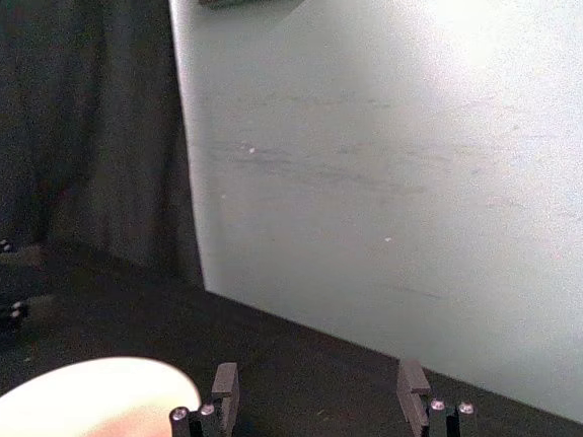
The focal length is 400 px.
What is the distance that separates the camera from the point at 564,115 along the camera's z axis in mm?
555

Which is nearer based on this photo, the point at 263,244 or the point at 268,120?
the point at 268,120

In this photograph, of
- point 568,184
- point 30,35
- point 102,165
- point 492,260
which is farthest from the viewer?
point 102,165

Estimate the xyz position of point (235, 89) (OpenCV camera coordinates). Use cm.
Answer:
(-12.1, -27.9, 87.0)

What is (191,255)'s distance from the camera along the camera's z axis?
2.966ft

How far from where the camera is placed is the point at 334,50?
0.73 meters

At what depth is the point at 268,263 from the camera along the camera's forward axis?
914 millimetres

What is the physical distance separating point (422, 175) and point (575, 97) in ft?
0.76

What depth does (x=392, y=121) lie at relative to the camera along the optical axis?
691 millimetres

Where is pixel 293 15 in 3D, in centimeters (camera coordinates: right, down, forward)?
(0.4, -38.4, 76.0)

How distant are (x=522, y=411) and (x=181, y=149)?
2.493 ft

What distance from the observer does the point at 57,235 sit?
0.85m

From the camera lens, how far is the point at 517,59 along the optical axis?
574 millimetres

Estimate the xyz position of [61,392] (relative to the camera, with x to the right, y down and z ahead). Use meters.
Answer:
(-0.164, 0.125, 0.279)

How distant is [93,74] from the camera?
0.83 m

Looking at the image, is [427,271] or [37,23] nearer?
[427,271]

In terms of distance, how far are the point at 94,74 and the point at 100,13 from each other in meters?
0.12

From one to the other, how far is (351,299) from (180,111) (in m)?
0.54

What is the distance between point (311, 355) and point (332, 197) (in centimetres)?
40.4

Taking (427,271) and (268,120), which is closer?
(427,271)

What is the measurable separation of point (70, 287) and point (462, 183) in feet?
2.10

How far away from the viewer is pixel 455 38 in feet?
2.02

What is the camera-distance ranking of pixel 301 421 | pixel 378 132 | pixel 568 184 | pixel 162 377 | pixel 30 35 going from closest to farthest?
pixel 162 377 < pixel 301 421 < pixel 568 184 < pixel 378 132 < pixel 30 35
